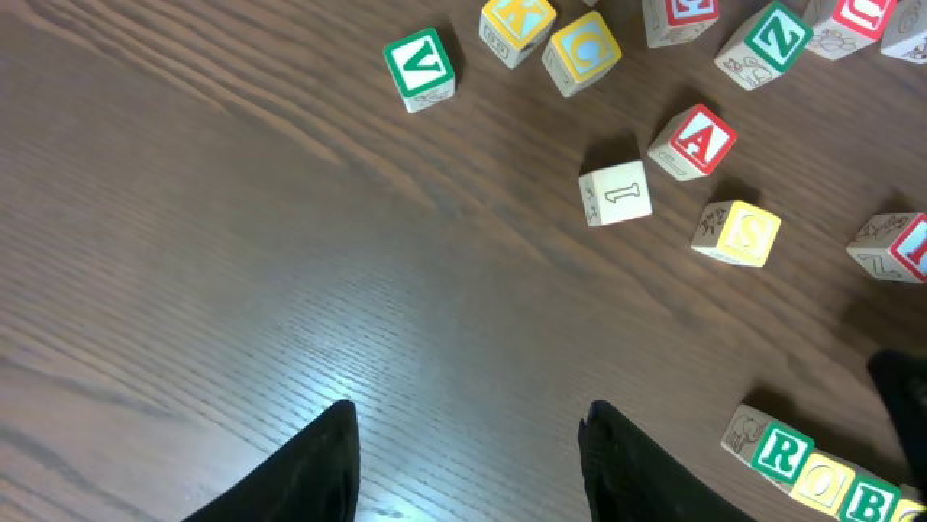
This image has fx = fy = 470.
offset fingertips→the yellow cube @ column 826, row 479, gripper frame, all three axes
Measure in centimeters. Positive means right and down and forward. (20.8, 15.8, 11.6)
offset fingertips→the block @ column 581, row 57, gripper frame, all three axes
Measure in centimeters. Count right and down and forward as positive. (6.2, -6.0, 20.5)
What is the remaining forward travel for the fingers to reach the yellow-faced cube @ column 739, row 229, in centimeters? 17.0
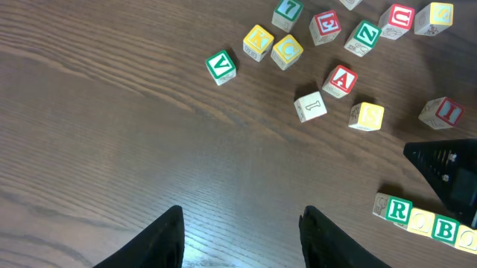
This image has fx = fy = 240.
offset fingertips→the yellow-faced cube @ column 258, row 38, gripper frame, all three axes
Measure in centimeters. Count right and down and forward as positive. (2.4, -4.6, 26.8)
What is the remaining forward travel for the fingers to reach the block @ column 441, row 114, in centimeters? 21.7
